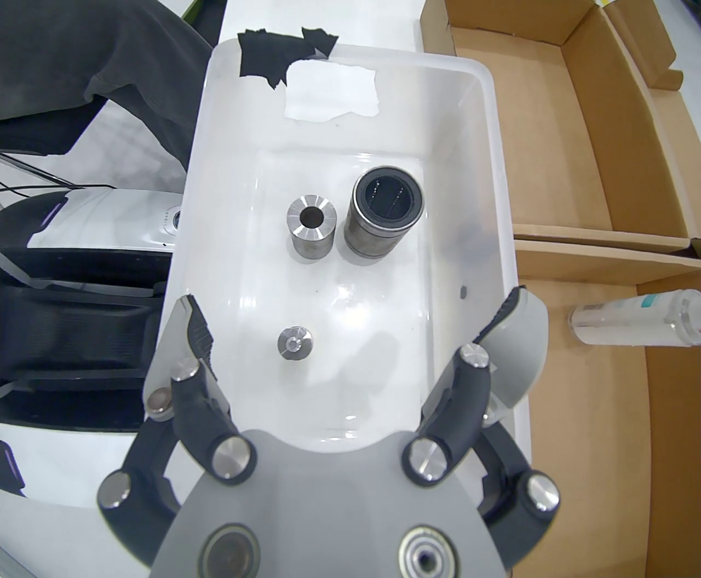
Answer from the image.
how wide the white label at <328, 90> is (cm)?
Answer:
4.5 cm
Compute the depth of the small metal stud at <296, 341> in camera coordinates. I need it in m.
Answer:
0.205 m
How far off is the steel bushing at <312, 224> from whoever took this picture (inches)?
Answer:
8.0 in
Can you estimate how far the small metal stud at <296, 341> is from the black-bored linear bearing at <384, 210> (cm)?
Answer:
12.3 cm
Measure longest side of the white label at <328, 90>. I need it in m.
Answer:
0.072 m
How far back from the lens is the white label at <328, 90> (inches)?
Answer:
7.9 in
